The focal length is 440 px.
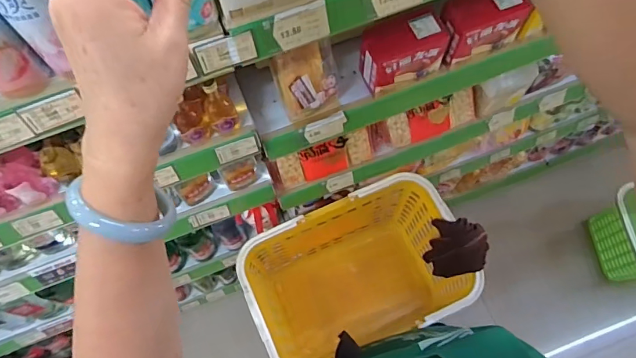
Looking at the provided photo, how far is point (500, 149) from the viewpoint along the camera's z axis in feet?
3.943

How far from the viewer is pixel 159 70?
0.773 ft

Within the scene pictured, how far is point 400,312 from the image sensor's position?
1.085 m

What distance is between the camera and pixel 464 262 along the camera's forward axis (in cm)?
86.6

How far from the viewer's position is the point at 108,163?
25.1 centimetres

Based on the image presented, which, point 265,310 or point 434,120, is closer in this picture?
point 434,120

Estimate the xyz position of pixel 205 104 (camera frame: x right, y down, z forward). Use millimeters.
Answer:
(-146, -96, 578)

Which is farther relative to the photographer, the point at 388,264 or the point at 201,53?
the point at 388,264

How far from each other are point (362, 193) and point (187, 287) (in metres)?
0.723

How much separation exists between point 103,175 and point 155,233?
52 mm

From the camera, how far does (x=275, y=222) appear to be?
101.3 centimetres

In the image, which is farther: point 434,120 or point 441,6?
point 434,120

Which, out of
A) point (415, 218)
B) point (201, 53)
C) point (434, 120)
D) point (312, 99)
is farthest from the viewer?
point (415, 218)

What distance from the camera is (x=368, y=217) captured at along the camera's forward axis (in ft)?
3.452

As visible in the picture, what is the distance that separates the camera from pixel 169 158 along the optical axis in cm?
61.4

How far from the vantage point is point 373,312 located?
1085mm

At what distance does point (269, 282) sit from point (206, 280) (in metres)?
0.354

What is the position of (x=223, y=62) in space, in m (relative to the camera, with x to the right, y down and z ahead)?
(-0.098, -0.120, 0.465)

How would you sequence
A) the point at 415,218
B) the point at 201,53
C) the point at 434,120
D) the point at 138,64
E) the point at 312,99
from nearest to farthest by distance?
the point at 138,64 < the point at 201,53 < the point at 312,99 < the point at 434,120 < the point at 415,218

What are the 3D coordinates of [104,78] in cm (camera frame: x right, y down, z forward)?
(-11.0, -5.1, 22.9)

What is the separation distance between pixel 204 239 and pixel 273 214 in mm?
173

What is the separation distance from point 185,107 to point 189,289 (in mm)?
923

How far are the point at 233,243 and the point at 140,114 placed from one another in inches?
33.05
